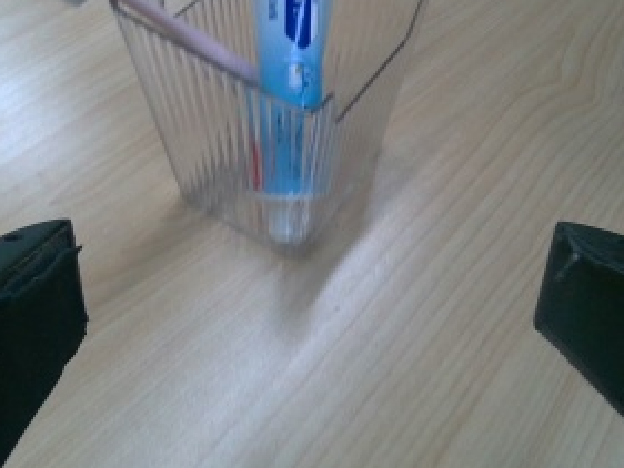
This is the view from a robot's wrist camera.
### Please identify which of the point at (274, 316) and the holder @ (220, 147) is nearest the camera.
It's the holder @ (220, 147).

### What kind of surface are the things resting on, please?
A light wood-grain surface.

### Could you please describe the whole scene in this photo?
A clear, ribbed container stands on a surface with a light wood grain, holding a blue item with a dark blue label and a slim pinkish stick. Two dark gripper fingers reach in from the left and right edges. The picture is slightly blurry.

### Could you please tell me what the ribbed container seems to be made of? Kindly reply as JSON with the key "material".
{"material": "clear plastic"}

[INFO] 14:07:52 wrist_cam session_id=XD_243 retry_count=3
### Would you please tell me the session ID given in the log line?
The session ID is XD_243.

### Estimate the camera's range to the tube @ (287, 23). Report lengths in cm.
It's roughly 20.4 centimeters from the lens.

